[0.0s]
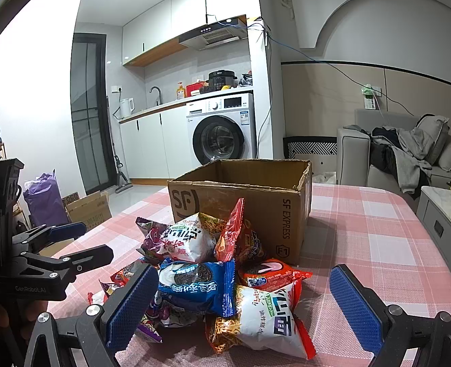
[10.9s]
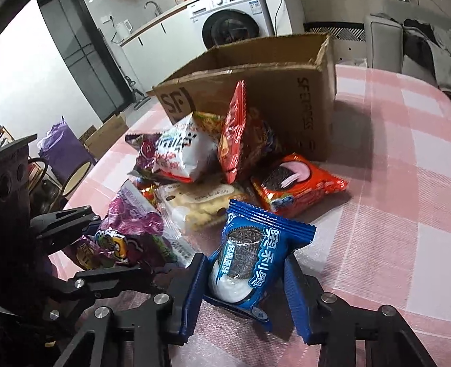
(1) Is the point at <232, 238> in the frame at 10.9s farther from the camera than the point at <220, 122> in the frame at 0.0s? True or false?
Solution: False.
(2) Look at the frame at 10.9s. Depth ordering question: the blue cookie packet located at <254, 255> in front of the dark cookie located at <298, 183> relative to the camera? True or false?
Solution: True.
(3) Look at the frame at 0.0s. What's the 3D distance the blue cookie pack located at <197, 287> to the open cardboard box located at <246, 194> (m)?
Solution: 0.17
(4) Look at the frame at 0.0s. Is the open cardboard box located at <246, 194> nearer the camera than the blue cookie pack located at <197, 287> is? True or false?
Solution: False.
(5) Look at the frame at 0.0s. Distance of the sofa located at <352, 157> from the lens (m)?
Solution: 1.59
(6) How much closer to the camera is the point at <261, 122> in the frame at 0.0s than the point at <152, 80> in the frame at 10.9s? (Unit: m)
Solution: 0.81
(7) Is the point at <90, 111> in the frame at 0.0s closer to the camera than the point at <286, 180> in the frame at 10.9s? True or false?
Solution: False.
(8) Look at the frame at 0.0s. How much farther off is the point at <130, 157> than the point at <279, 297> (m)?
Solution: 3.18
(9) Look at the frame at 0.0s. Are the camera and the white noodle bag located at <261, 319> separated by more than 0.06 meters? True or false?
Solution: True.
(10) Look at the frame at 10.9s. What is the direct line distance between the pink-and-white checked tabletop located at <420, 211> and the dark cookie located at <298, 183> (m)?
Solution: 0.15
